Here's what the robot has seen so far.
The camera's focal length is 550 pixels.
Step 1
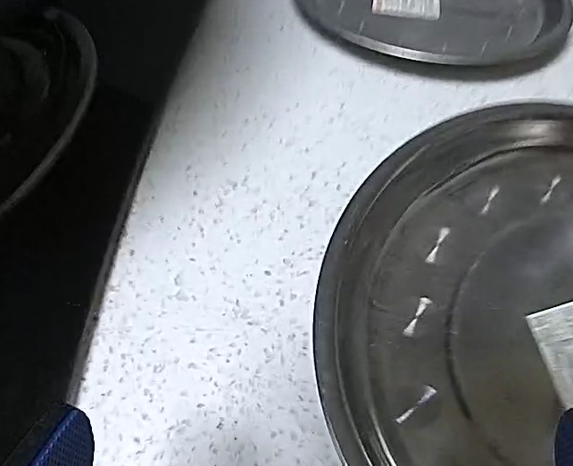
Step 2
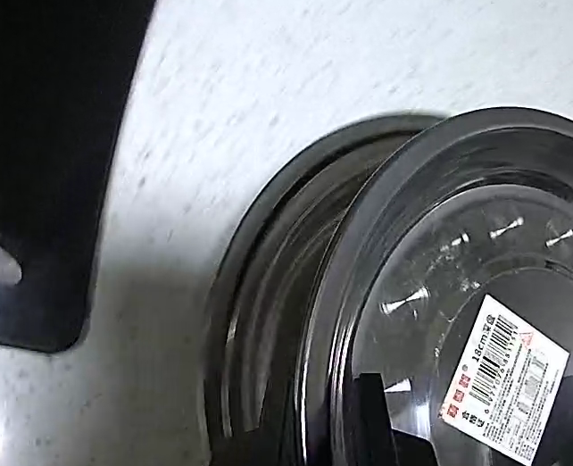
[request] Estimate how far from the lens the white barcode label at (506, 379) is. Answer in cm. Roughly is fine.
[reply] 13 centimeters
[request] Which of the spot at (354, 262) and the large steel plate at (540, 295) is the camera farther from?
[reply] The large steel plate at (540, 295)
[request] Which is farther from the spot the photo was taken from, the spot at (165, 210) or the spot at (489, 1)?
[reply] The spot at (489, 1)
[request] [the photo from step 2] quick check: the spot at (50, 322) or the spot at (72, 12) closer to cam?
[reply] The spot at (50, 322)
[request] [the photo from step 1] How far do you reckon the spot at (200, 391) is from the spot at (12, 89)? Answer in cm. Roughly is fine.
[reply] 20 centimeters
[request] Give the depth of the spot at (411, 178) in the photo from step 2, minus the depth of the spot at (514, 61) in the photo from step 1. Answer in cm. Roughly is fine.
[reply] -13 centimeters
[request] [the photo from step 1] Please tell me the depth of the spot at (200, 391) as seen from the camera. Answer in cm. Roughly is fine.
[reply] 19 centimeters
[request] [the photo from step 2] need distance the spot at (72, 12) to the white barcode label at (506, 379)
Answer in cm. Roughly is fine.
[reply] 18 centimeters
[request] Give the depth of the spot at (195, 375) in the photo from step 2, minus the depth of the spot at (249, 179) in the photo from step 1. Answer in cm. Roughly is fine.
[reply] -8 centimeters
